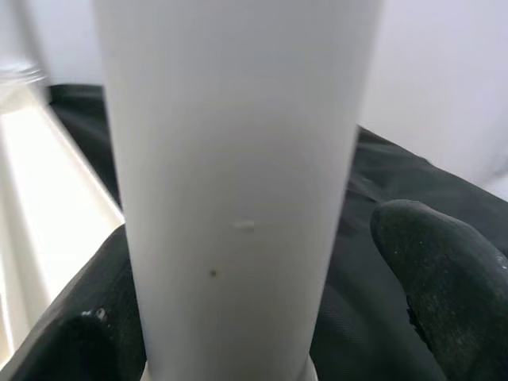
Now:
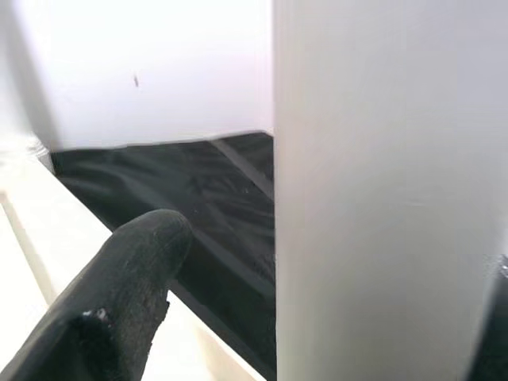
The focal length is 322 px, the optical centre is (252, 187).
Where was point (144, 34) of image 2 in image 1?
out of view
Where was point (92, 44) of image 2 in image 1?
out of view
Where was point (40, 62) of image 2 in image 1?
out of view
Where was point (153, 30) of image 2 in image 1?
out of view
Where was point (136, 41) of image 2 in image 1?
out of view
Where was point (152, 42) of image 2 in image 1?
out of view
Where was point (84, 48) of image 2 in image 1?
out of view
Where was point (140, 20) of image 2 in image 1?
out of view
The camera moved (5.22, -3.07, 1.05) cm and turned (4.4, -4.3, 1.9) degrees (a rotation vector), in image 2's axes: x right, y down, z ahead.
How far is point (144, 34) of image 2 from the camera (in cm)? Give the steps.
Match in image 1: out of view, so can't triangulate
Depth ≈ 48.6 cm
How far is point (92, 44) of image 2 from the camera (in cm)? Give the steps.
Match in image 1: out of view, so can't triangulate
Depth ≈ 46.8 cm
